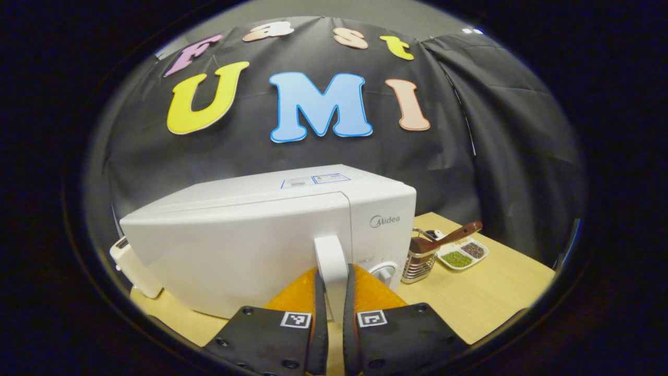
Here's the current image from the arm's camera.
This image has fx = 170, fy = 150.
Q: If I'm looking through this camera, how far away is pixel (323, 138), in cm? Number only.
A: 52.5
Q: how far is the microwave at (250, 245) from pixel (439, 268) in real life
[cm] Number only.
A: 42.7
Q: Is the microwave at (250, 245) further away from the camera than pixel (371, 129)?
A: No.
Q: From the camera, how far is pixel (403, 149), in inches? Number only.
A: 23.7
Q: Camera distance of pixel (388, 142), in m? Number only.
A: 0.586
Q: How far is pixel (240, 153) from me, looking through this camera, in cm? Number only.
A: 45.3
